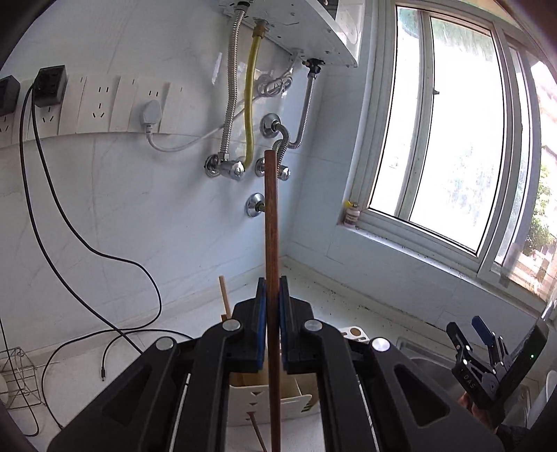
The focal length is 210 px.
Order point (438,180) and the dark brown chopstick at (271,223) by distance to the camera: which is closest?
the dark brown chopstick at (271,223)
how far away is point (307,319) from the camera in this shot
~8.0 centimetres
dist the dark brown chopstick at (271,223) to point (247,395)?
~20.9 centimetres
Quick check: how far is point (438,180) from point (302,115)?
~48.6 centimetres
